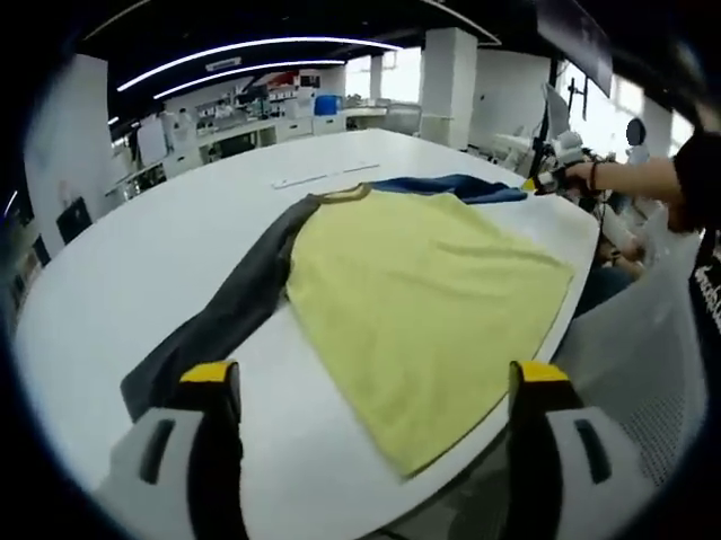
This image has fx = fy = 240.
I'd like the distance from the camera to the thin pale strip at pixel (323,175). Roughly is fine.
56cm
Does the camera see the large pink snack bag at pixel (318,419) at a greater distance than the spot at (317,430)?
large pink snack bag not visible
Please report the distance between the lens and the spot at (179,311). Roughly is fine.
24cm
